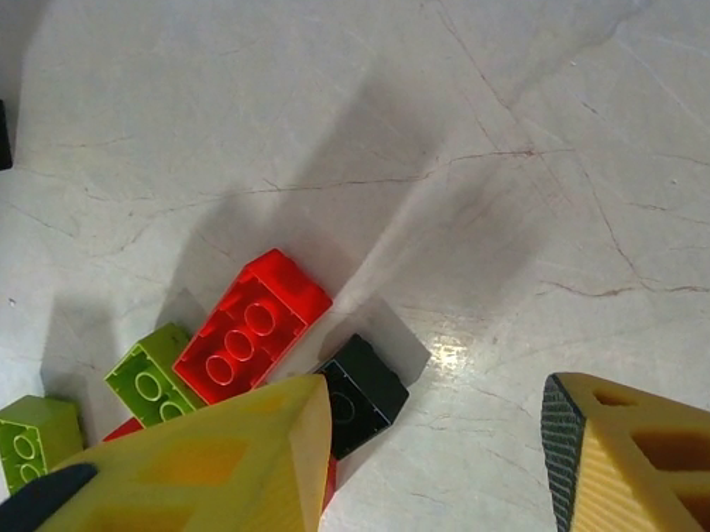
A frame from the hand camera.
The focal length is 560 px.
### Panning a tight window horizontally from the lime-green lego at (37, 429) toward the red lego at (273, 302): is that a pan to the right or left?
Right.

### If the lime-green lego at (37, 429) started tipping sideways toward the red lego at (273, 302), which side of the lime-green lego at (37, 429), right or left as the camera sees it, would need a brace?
Right.

